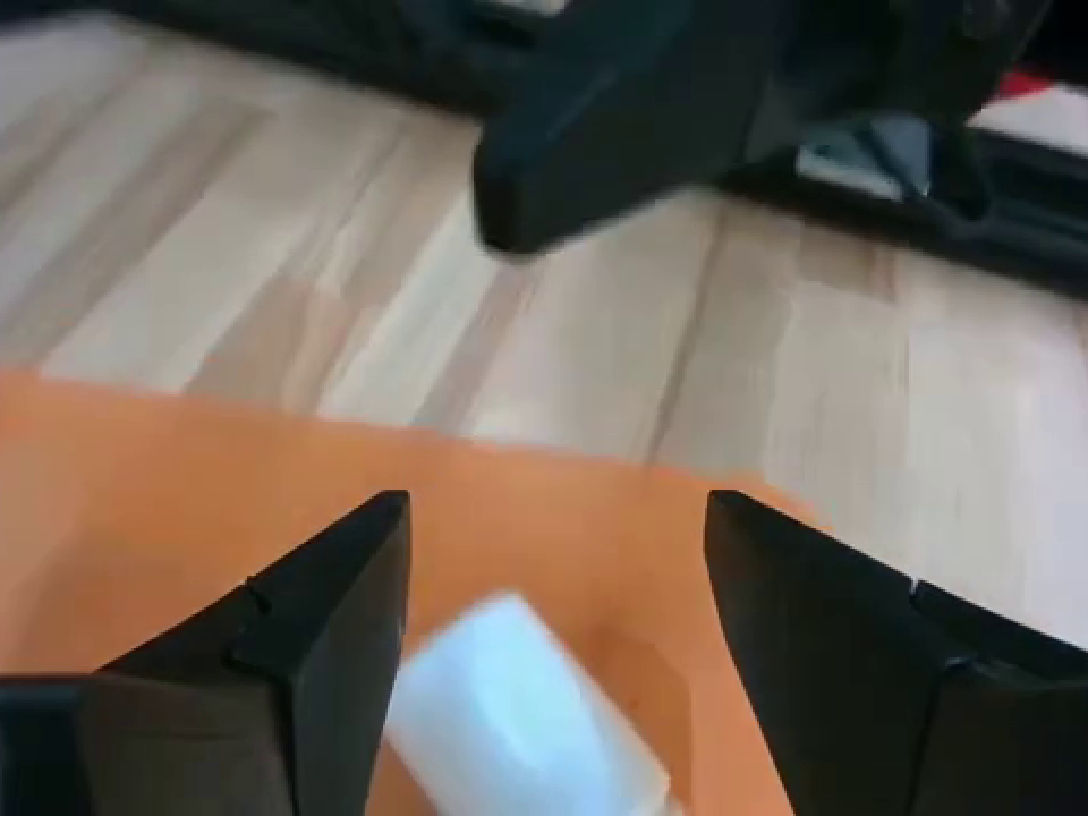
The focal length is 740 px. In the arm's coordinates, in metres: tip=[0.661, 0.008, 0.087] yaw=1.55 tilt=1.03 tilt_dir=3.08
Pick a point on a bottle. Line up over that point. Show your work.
Bottle: pixel (515, 731)
Spot straight below the gripper: (542, 649)
Offset right in the picture: about -0.006 m
Offset up in the picture: about -0.015 m
Picture right, in the arm's axes = (cos(yaw), sin(yaw)) = (cos(1.55), sin(1.55)) = (0.021, 1.000)
Picture up, in the arm's axes = (-sin(yaw), cos(yaw)) = (-1.000, 0.021)
Move = offset right * picture right + offset up * picture up = -0.006 * (0.021, 1.000) + (-0.015) * (-1.000, 0.021) = (0.015, -0.006) m
Goal = tip + move = (0.661, 0.008) + (0.015, -0.006) = (0.676, 0.002) m
Distance to move = sqrt(0.015^2 + (-0.006)^2) = 0.016 m
Lined up already (within 0.02 m)? 0.016 < 0.02, so yes
